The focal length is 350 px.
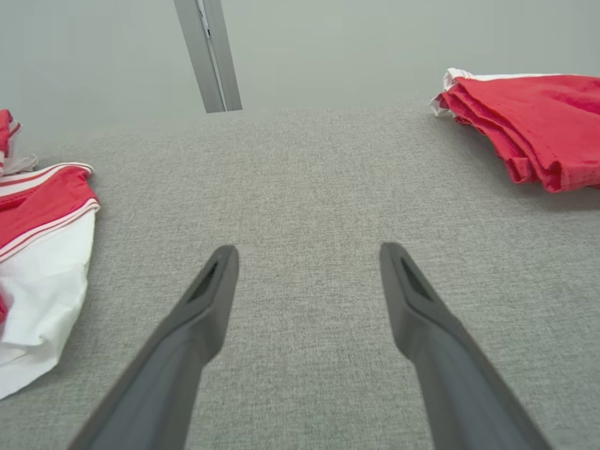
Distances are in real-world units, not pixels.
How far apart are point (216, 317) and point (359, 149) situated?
0.241m

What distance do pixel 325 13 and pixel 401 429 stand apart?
0.650 meters

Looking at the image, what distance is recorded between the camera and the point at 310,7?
1.982ft

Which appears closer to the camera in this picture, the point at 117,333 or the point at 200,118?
the point at 117,333

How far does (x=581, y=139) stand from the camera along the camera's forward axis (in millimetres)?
218

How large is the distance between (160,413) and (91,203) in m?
0.227

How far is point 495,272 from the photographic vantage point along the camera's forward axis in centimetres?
18.9

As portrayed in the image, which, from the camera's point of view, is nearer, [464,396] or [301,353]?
[464,396]

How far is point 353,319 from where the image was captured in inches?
6.88

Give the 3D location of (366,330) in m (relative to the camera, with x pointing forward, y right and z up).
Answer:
(0.170, 0.032, -0.051)

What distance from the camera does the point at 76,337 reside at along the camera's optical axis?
0.588ft

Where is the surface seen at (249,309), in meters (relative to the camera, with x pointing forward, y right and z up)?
(0.183, -0.026, -0.044)

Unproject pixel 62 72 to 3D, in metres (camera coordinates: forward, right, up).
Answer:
(0.665, -0.458, 0.296)

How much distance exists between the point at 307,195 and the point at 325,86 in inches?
20.00

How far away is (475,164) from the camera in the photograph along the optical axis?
266 mm

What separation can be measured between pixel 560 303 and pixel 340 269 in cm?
11.0

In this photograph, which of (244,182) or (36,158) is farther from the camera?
(36,158)

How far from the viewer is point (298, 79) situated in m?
0.683

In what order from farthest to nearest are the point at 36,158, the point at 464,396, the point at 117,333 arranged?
the point at 36,158 → the point at 117,333 → the point at 464,396

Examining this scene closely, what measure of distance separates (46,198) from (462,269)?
287mm

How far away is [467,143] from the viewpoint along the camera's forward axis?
0.290 m

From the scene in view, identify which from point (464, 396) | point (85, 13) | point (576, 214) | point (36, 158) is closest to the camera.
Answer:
point (464, 396)

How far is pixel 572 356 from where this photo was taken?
6.08 inches
